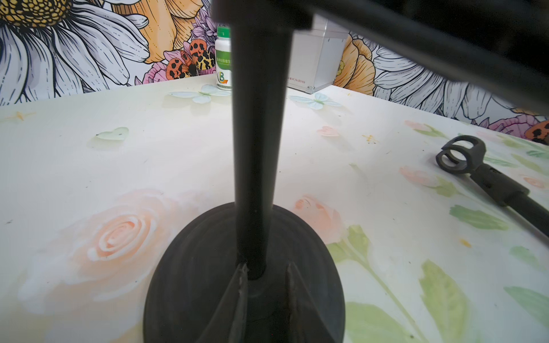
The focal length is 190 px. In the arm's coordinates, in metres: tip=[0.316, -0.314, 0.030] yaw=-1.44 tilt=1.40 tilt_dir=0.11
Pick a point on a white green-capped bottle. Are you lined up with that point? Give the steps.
White green-capped bottle: at (224, 45)
Going straight down, the gripper lands at: (264, 292)
Error right in the picture: about -0.091 m
Error up in the picture: about 0.392 m
Picture right, in the arm's axes = (cos(yaw), sin(yaw)) = (cos(-1.44), sin(-1.44)) = (0.130, -0.991)
Picture up, in the arm's axes = (-sin(yaw), cos(yaw)) = (0.991, 0.130)
Move = error right * picture right + error up * picture up = -0.091 * (0.130, -0.991) + 0.392 * (0.991, 0.130) = (0.377, 0.141) m
Goal = tip + move = (0.316, -0.314) + (0.377, 0.141) = (0.693, -0.173) m
Distance to move = sqrt(0.377^2 + 0.141^2) = 0.403 m
Lined up (within 0.02 m)? 0.403 >= 0.02, so no
